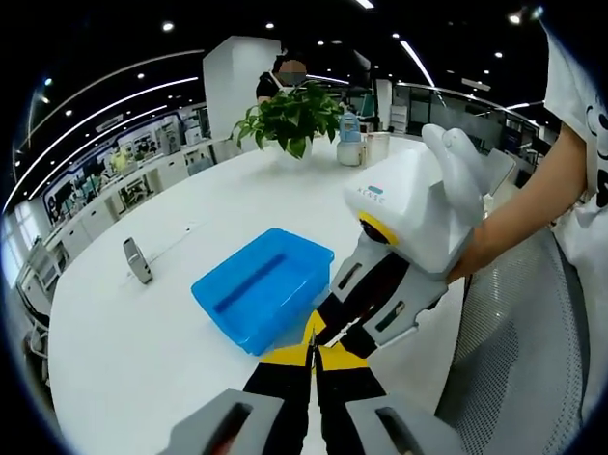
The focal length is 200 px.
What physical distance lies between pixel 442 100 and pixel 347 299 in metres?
6.539

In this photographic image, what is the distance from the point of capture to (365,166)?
0.719 metres

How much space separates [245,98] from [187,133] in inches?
46.78

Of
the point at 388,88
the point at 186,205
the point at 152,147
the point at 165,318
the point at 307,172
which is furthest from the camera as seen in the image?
the point at 388,88

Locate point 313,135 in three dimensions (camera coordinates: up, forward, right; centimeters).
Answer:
(31.6, 64.4, 2.8)

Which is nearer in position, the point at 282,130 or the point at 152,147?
the point at 282,130

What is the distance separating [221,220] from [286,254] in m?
0.239

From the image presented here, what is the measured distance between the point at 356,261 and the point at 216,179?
775 millimetres

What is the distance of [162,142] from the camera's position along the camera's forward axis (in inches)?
89.78

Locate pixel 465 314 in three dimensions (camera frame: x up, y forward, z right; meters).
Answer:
(-0.120, 0.202, 0.231)

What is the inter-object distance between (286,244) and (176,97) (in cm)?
538.7

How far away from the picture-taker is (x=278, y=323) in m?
0.209

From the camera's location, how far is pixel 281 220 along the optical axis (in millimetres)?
449

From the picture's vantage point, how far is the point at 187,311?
0.261 m

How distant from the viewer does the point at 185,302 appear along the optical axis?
10.89 inches

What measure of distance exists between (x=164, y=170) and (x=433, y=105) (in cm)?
644.2

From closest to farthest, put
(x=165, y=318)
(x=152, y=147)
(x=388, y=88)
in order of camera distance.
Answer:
(x=165, y=318)
(x=152, y=147)
(x=388, y=88)

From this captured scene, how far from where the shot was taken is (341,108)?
0.648 meters

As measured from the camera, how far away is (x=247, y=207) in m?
0.523

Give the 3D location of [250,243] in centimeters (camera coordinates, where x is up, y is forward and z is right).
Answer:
(-2.3, 29.7, -8.1)

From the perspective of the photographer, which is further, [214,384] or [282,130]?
[282,130]

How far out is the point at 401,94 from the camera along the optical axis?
4563mm

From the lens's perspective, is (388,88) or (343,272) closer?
(343,272)
